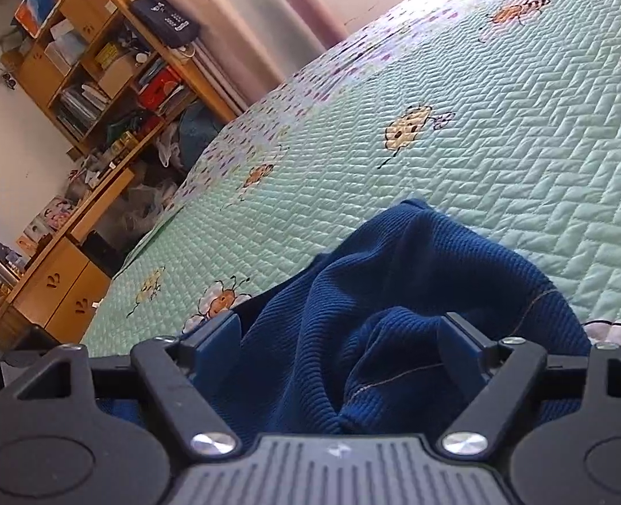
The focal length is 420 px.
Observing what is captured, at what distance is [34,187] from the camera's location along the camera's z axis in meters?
2.089

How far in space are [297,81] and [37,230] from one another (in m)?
1.635

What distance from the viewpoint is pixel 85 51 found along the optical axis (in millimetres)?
2039

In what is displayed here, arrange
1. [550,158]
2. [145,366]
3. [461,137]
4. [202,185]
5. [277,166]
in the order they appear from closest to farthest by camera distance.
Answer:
[145,366] → [550,158] → [461,137] → [277,166] → [202,185]

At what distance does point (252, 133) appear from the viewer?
1.267 m

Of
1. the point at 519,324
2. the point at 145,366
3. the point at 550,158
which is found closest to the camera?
the point at 145,366

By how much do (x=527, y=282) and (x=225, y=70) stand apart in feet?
7.879

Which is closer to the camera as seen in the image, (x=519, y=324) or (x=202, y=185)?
(x=519, y=324)

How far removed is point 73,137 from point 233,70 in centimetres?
115.6

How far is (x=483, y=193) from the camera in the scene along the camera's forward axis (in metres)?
0.321

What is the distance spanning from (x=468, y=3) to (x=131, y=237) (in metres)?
2.041

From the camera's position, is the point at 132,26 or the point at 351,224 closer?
the point at 351,224

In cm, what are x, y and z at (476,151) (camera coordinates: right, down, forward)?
(15.4, -9.2, 36.8)

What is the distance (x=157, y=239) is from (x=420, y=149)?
0.827 metres

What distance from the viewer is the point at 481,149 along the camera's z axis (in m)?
0.362

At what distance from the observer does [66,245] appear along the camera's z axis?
1.585 meters

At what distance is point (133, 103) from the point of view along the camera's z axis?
227.4cm

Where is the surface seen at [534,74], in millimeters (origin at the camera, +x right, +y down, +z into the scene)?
(236, -185, 380)

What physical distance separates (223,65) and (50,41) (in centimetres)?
114.7

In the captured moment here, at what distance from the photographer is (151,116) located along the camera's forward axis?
2.283 meters

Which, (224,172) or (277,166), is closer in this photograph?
(277,166)

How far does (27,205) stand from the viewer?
2.016m

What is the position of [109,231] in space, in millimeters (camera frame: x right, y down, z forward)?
(-1090, -94, 2140)
